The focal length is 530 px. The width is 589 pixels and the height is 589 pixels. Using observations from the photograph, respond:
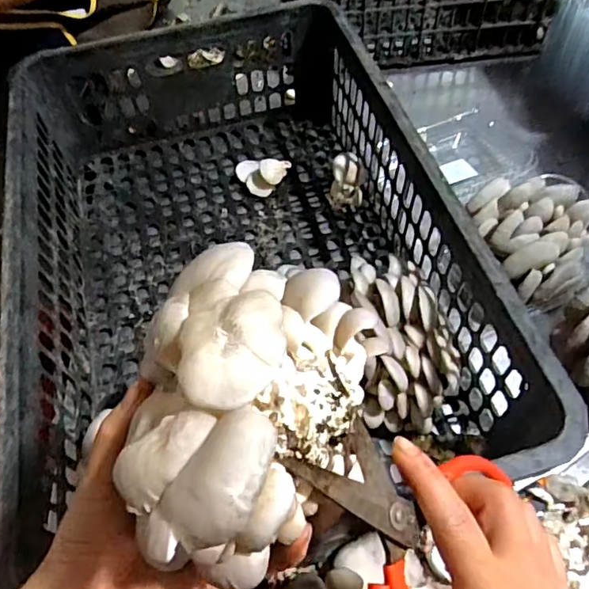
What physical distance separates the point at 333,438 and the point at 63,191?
54.7 centimetres

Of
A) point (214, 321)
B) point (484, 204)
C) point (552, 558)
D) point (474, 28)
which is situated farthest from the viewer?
point (474, 28)

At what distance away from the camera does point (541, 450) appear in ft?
1.14

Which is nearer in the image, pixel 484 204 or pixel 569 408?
pixel 569 408

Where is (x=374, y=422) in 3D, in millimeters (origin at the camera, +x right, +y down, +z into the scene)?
(73, 116, 483)

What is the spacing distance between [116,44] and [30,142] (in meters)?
0.17

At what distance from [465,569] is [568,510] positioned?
0.29m

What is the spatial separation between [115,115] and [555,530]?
0.69 metres

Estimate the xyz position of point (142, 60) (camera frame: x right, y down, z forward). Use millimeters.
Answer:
(-195, -299, 672)

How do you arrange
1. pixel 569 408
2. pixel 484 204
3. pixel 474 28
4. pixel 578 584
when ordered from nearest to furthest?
pixel 569 408 < pixel 578 584 < pixel 484 204 < pixel 474 28

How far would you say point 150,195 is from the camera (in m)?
0.71

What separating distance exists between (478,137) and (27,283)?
622 millimetres

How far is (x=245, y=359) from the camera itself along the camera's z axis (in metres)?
0.18

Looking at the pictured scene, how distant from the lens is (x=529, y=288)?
1.761 ft

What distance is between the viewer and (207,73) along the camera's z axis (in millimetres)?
704

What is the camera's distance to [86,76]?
0.66 metres

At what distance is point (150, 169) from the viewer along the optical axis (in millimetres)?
738

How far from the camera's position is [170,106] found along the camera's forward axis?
0.73m

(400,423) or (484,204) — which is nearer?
(400,423)

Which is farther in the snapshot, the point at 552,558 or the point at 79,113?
the point at 79,113

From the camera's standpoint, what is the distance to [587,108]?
709 mm

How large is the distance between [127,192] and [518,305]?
1.717 ft

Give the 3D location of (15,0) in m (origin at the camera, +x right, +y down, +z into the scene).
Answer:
(-0.316, -0.333, 0.594)
